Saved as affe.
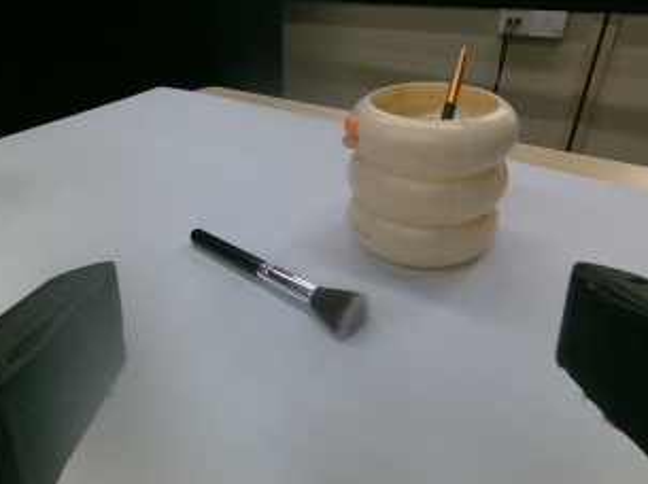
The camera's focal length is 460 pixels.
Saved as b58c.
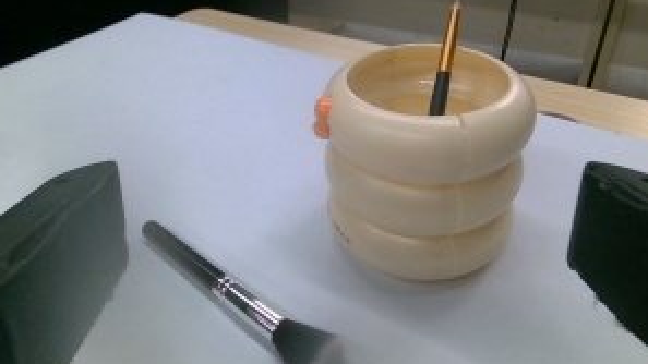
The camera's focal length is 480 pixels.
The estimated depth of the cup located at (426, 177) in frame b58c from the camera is 20 cm.
